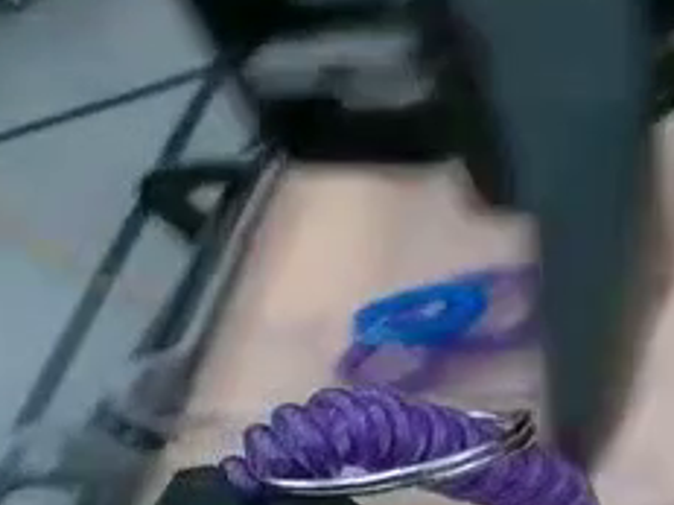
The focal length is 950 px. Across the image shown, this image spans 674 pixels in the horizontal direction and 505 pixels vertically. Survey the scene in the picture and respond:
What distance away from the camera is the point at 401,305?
17.07 inches

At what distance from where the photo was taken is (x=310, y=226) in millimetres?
516

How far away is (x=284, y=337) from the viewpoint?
46.4cm

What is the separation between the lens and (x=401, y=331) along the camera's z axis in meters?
0.42

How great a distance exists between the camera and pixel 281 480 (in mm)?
98

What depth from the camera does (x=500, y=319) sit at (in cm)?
40.3

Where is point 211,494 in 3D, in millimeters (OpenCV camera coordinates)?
(-13, 24, 93)

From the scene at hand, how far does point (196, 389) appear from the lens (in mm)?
466

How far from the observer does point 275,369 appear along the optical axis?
451 mm

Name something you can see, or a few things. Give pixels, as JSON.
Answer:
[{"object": "blue ring", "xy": [439, 316]}]
